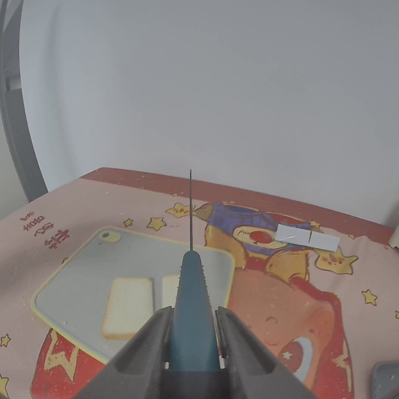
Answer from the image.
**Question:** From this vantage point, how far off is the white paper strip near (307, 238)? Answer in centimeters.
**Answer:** Approximately 26.8 cm.

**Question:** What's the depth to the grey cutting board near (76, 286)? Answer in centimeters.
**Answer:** 19.5 cm.

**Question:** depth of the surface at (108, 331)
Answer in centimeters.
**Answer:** The surface at (108, 331) sits about 14.2 cm away.

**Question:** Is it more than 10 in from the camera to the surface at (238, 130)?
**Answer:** Yes.

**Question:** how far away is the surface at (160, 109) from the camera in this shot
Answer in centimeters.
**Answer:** That's 48.2 cm.

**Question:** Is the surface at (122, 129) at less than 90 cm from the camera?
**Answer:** Yes.

